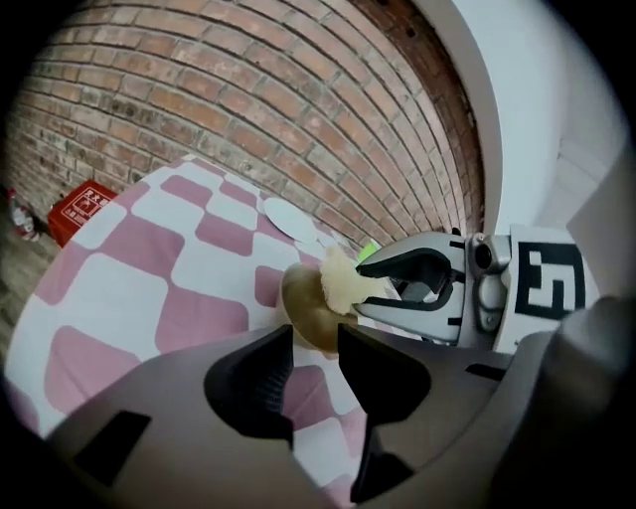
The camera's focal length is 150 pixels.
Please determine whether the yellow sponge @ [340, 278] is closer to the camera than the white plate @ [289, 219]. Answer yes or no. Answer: Yes.
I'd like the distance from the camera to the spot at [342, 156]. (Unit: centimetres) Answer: 37.5 cm.
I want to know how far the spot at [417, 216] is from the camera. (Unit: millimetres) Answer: 599 mm.
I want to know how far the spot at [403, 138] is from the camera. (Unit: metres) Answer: 0.358 m.
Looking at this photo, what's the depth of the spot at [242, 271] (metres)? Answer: 0.185 m.
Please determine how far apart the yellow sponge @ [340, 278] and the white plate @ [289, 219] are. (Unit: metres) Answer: 0.272 m.
